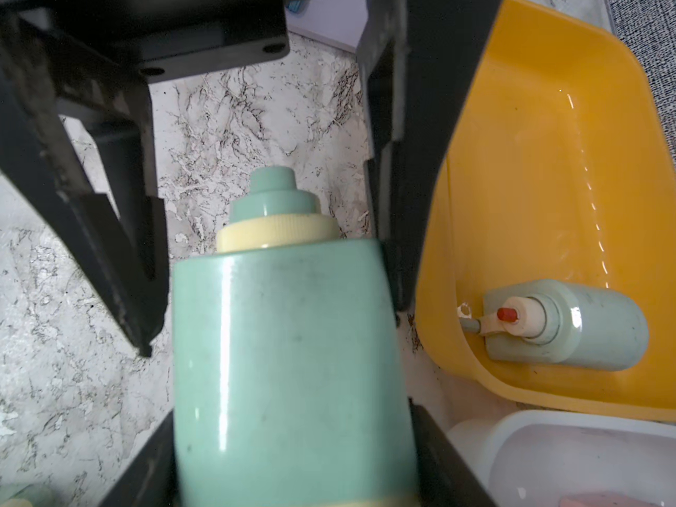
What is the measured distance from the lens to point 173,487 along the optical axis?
7.9cm

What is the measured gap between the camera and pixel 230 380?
74 mm

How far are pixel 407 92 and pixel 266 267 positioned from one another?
0.04m

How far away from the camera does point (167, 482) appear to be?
0.252 feet

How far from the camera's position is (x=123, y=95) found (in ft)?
0.32

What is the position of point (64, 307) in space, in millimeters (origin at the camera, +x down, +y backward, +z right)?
(35, -223, -191)

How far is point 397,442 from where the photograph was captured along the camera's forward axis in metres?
0.08

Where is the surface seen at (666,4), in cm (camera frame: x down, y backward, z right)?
(-33.6, -55.4, 46.7)

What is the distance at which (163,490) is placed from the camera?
0.07 m

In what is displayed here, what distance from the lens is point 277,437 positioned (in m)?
0.07

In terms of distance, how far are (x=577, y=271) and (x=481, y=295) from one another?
123mm

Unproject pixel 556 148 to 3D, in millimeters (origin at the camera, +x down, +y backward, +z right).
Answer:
(-118, -449, 255)

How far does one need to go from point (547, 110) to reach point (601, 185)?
0.11 meters

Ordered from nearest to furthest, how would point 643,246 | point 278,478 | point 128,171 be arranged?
1. point 278,478
2. point 128,171
3. point 643,246

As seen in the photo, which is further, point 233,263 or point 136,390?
point 136,390

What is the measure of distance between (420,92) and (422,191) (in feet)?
0.07

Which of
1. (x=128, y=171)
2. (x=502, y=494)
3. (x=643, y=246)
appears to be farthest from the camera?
(x=643, y=246)

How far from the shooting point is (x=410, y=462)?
82 millimetres

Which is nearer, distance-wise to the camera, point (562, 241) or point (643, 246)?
point (643, 246)

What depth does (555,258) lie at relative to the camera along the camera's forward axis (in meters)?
0.40

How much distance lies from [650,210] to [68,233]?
18.62 inches

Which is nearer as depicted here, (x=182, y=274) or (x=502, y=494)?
(x=182, y=274)

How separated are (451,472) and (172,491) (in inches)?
2.42
